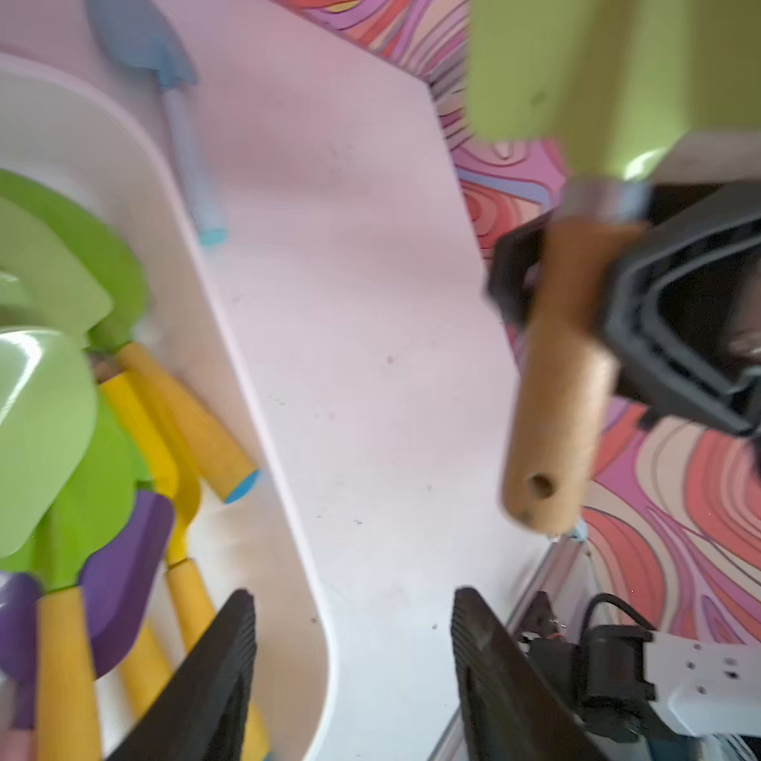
- Suppose the picture is reflected across a vertical line. Would the blue shovel at (176, 126) then sit to the left or right of the green shovel at (559, 395)?
- right
- Would a hand coming straight in from the left edge of the frame pass the green shovel at (559, 395)'s horizontal position before reaching the blue shovel at (176, 126)'s?
- no
- If a point cloud filter discards everything nearer than a cutoff distance, which of the green shovel at (559, 395) or the blue shovel at (176, 126) could survive while the other is cut?
- the blue shovel
